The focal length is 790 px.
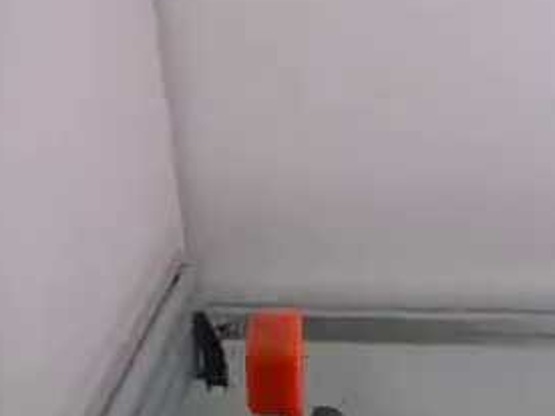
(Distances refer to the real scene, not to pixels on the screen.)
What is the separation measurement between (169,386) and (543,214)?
498mm

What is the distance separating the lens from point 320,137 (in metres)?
0.974

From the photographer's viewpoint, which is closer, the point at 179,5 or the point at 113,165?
the point at 113,165

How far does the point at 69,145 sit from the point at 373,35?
0.395 metres

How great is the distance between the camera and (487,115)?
93.0 cm

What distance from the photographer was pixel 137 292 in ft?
2.890

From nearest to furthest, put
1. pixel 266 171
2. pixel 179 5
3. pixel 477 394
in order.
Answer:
pixel 179 5 → pixel 266 171 → pixel 477 394

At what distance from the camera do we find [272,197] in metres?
1.017

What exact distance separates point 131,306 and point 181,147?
23.8 centimetres

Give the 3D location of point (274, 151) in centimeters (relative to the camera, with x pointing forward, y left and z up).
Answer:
(99.0, 0.4, 7.1)

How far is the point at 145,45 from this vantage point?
89.3cm

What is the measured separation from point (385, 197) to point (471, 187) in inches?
4.25

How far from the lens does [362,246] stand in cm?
102.7

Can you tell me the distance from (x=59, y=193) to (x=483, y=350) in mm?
630

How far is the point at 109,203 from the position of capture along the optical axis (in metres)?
0.791

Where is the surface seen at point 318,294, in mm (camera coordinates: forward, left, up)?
(1066, -56, -116)

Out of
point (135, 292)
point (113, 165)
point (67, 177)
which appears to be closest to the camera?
point (67, 177)

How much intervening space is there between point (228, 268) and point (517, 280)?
0.381 meters

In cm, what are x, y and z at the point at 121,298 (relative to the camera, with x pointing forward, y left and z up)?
(82.9, 16.2, -9.4)

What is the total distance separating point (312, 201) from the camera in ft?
3.319

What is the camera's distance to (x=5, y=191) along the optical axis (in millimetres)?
585

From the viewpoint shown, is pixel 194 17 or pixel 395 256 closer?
pixel 194 17

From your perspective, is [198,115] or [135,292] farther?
[198,115]
